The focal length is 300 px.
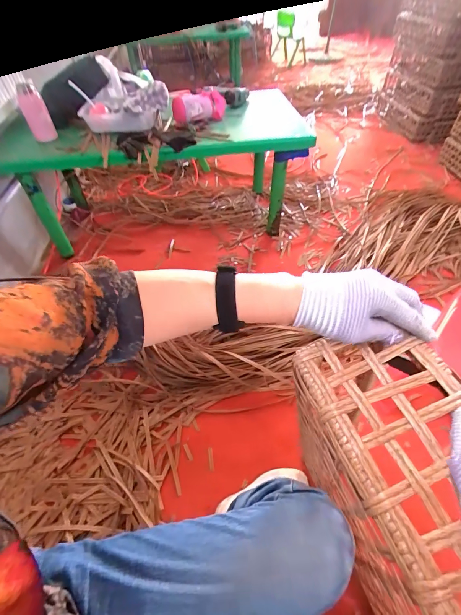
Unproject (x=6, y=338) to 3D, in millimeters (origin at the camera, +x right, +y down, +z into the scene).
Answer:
(-166, 23, 220)

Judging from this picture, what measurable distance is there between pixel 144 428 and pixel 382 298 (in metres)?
0.869

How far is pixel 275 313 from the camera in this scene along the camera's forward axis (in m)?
0.314

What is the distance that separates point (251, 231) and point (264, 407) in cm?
109.5

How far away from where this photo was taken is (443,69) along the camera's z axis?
2.014m

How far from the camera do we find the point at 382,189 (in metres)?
1.874

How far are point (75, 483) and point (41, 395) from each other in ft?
2.433

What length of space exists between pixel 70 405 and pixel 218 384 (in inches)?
19.79

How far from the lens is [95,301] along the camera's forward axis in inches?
10.91

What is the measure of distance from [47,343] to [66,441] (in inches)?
34.36

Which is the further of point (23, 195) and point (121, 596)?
point (23, 195)

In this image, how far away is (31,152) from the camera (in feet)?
3.941

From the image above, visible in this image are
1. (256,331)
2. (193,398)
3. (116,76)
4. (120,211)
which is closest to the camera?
(193,398)

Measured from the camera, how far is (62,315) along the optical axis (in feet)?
0.857

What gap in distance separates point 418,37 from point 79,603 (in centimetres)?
295.7

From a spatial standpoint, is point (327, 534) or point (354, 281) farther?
point (327, 534)

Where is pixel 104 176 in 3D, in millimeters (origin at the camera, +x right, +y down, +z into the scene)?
(-946, -984, 2237)

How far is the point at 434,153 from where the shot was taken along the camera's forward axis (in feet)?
6.704

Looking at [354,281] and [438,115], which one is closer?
[354,281]

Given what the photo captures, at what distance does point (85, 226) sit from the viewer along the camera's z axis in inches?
69.49

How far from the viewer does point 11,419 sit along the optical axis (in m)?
0.269

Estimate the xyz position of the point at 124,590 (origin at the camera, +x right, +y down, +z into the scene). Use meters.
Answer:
(-0.114, 0.305, 0.321)

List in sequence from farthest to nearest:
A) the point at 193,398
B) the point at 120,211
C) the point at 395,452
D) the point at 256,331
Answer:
1. the point at 120,211
2. the point at 256,331
3. the point at 193,398
4. the point at 395,452
